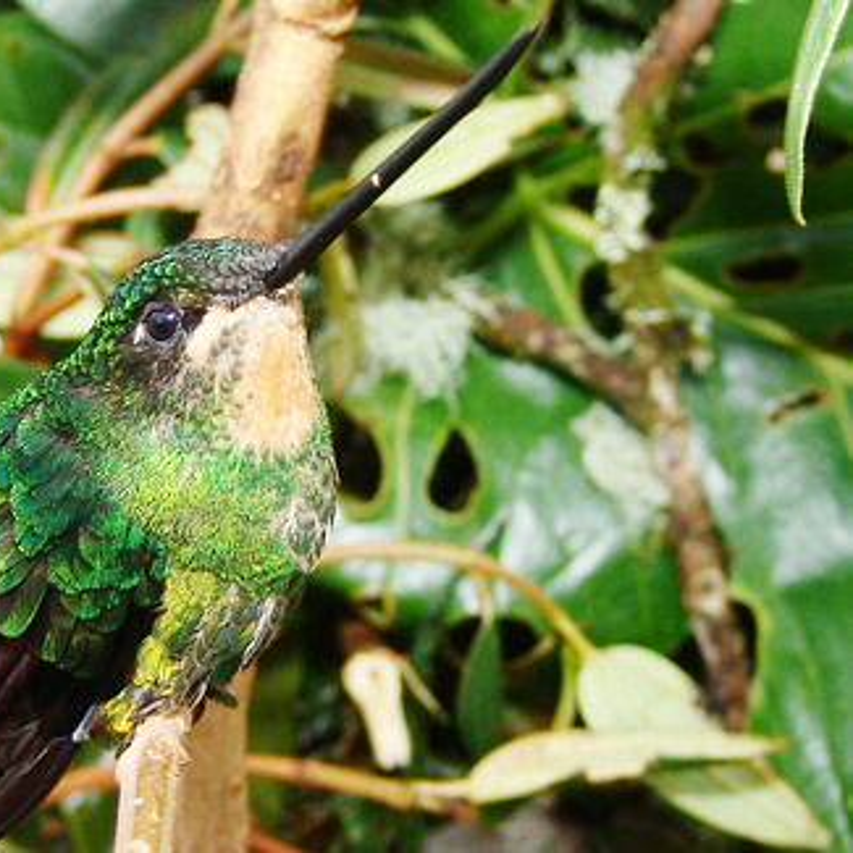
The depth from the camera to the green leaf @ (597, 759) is 18.4 centimeters.
